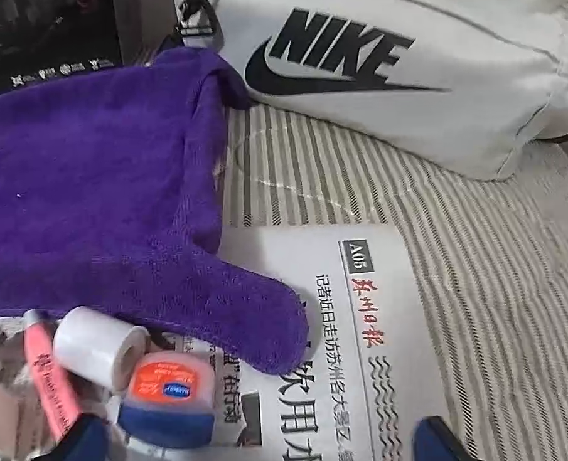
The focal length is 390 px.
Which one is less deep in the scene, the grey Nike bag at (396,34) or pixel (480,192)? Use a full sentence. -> Between the grey Nike bag at (396,34) and pixel (480,192), the lens is nearest to the grey Nike bag at (396,34).
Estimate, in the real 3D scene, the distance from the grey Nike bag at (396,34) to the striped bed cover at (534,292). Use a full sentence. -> The distance separating the grey Nike bag at (396,34) and the striped bed cover at (534,292) is roughly 17.7 centimeters.
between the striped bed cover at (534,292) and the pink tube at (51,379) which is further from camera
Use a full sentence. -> Given the striped bed cover at (534,292) and the pink tube at (51,379), the farther one from the lens is the striped bed cover.
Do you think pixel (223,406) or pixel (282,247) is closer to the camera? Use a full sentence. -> Of pixel (282,247) and pixel (223,406), the one nearer the lens is pixel (223,406).
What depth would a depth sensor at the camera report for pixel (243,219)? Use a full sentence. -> The camera is separated from pixel (243,219) by 21.1 centimeters.
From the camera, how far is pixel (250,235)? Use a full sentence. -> The z-distance from the camera to pixel (250,235) is 19.9 centimeters.
